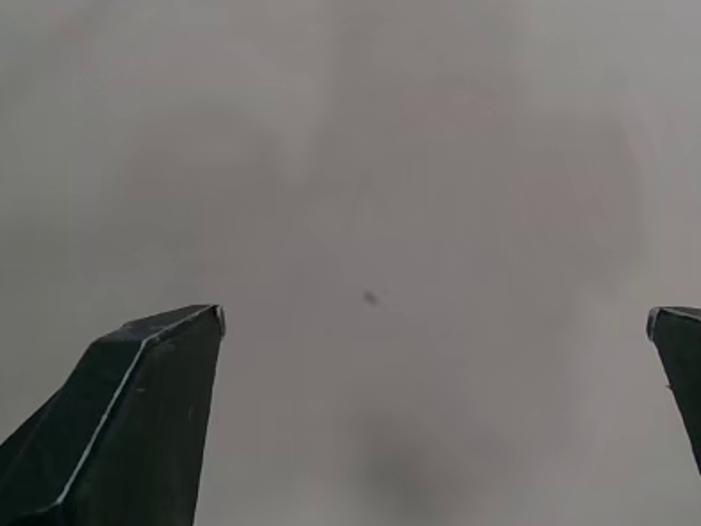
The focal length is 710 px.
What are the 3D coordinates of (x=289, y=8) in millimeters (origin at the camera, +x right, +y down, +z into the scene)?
(-17, -72, 199)

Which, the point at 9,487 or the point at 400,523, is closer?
the point at 9,487

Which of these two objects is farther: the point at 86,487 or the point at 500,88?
the point at 500,88

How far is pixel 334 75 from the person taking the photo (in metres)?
0.19

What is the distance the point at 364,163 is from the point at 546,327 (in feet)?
0.20

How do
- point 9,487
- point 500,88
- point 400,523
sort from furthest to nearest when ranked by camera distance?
point 500,88, point 400,523, point 9,487

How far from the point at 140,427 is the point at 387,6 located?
160 mm

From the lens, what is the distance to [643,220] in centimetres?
17.9

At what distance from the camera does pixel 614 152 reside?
187 millimetres

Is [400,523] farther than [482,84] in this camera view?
No

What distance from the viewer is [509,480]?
147mm

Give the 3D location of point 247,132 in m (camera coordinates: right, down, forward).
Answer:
(-0.027, -0.034, 0.185)

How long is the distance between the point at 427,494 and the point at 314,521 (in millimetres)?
24

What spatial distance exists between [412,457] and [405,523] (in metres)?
0.01

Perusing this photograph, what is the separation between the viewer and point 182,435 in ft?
0.28

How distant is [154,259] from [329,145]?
5.3cm

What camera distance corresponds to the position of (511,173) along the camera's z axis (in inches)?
7.23

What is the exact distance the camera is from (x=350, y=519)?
0.479 ft

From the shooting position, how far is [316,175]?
0.18m

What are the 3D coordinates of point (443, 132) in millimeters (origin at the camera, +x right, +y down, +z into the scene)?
(25, -35, 188)

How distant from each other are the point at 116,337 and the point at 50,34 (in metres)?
0.14

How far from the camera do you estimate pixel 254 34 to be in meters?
0.20

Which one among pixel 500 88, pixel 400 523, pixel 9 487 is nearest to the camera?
pixel 9 487
